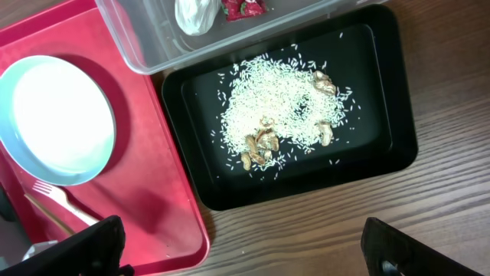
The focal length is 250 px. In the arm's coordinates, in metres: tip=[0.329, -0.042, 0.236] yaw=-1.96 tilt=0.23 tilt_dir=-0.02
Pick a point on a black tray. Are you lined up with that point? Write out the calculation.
Black tray: at (363, 54)
Spot straight below the gripper: (258, 125)
Offset right in the picture ≈ 0.124 m
Offset up in the picture ≈ 0.090 m
Picture right, in the arm's axes = (cos(yaw), sin(yaw)) = (cos(-1.96), sin(-1.96)) = (-0.379, -0.925)
Picture up, in the arm's axes = (-sin(yaw), cos(yaw)) = (0.925, -0.379)
Move = offset right × picture right + offset up × picture up = 0.124 × (-0.379, -0.925) + 0.090 × (0.925, -0.379) = (0.036, -0.149) m
Goal = tip + move = (0.329, -0.042) + (0.036, -0.149) = (0.365, -0.191) m
Distance to move = √(0.036² + (-0.149)²) = 0.153 m
Lined up (within 0.02 m)? 0.153 ≥ 0.02, so no
